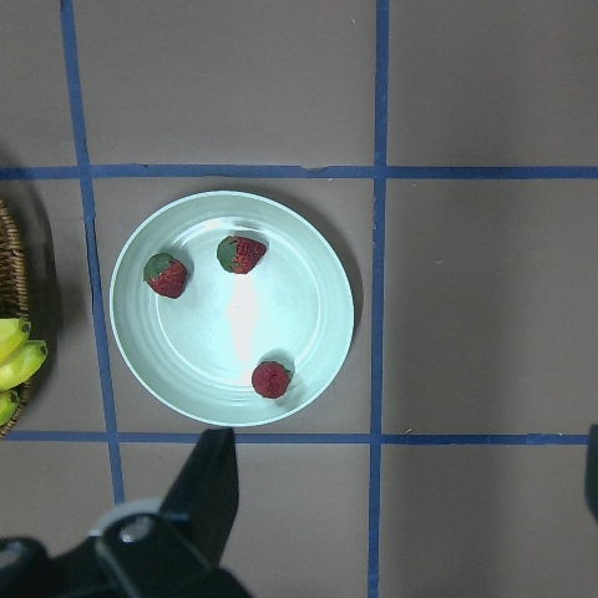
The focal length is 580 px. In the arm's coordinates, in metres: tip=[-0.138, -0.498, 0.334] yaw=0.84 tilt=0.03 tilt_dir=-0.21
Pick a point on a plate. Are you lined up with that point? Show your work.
Plate: at (198, 349)
Going straight down, the gripper lands at: (386, 252)
Gap right in the image ≈ -0.160 m
Gap up in the image ≈ -0.080 m
Image right, in the arm's axes = (cos(yaw), sin(yaw)) = (cos(0.84), sin(0.84)) = (0.667, 0.745)
Image up, in the arm's axes = (-sin(yaw), cos(yaw)) = (-0.745, 0.667)
Move = gap right * image right + gap up * image up = -0.160 * (0.667, 0.745) + (-0.080) * (-0.745, 0.667) = (-0.047, -0.173) m
Goal = tip + move = (-0.138, -0.498) + (-0.047, -0.173) = (-0.185, -0.671) m
Length of the move = sqrt((-0.047)^2 + (-0.173)^2) = 0.179 m
Lined up (within 0.02 m)? 0.179 >= 0.02, so no
